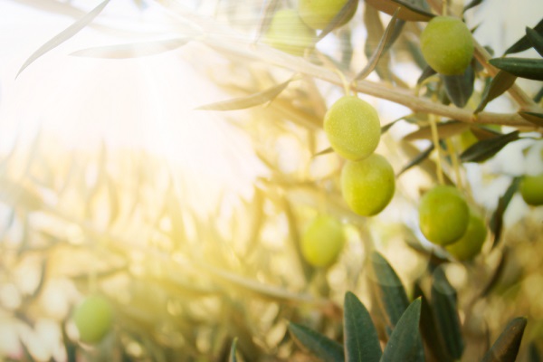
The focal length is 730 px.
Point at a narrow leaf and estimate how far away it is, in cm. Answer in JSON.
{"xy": [132, 49], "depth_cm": 24.8}
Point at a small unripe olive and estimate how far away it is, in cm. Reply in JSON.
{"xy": [352, 128], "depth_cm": 25.9}
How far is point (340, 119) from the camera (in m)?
0.26
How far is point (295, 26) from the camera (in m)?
0.29
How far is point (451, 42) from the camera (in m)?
0.26
